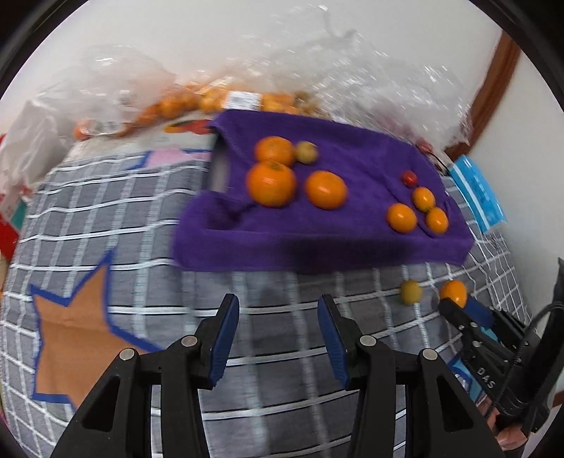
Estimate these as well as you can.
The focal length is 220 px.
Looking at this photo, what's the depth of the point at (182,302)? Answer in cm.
14.1

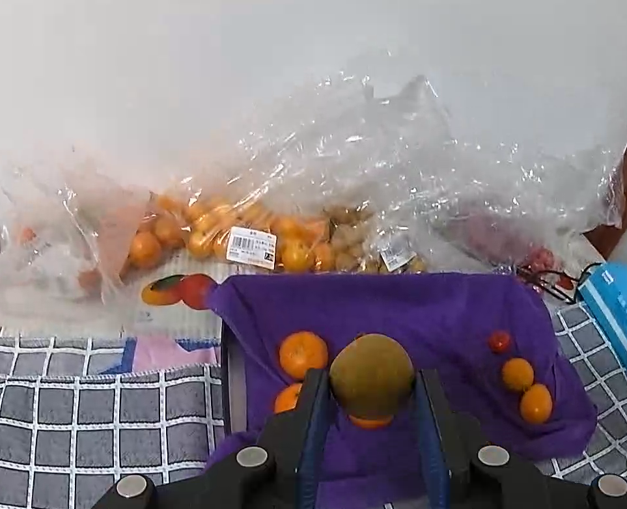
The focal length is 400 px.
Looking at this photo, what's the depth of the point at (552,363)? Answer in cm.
33.9

